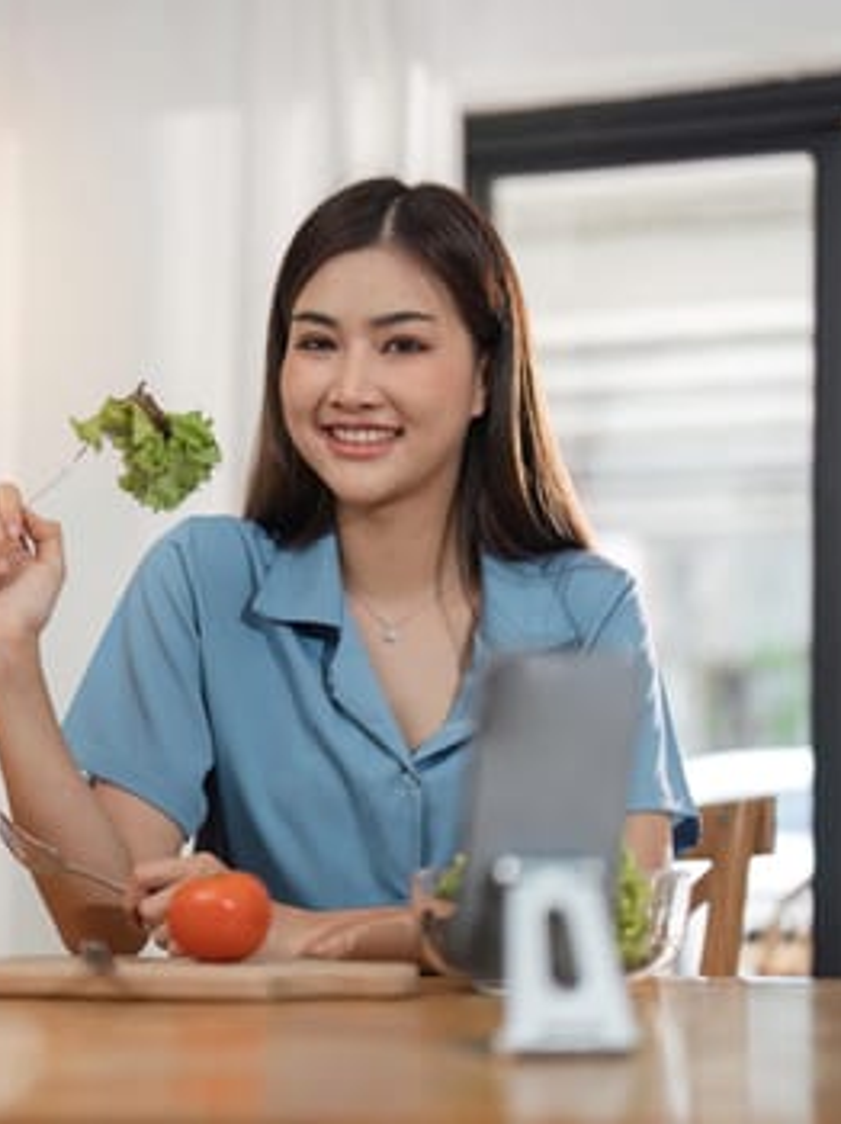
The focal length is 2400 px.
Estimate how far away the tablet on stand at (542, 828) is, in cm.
111.0
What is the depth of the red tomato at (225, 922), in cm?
144.6
